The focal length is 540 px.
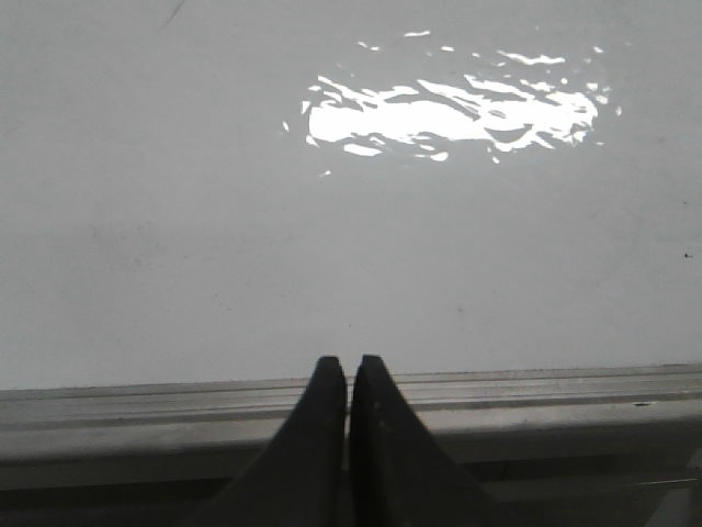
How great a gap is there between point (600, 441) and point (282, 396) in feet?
0.329

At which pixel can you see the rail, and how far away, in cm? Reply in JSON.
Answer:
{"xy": [132, 412], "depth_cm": 15.9}

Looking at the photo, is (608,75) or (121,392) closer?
(121,392)

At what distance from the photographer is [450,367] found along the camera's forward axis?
174 millimetres

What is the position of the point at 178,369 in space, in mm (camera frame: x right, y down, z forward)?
(-53, 39, 165)

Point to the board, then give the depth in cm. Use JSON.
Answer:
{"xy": [166, 220], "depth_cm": 17.4}

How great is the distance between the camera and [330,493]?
2.63 inches

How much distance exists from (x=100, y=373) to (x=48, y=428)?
20 millimetres

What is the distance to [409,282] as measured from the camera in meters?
0.179

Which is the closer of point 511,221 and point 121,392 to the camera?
point 121,392

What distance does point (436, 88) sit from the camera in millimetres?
194

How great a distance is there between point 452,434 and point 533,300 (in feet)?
0.170

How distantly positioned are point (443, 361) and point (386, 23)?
0.396 ft

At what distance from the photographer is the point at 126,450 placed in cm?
15.5

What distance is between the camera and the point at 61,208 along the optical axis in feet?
0.561

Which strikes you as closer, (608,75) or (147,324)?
(147,324)

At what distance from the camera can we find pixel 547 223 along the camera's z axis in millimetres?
188

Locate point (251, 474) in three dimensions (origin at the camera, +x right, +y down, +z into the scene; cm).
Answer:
(-1.3, 3.0, 7.1)

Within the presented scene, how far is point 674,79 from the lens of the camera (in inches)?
8.12
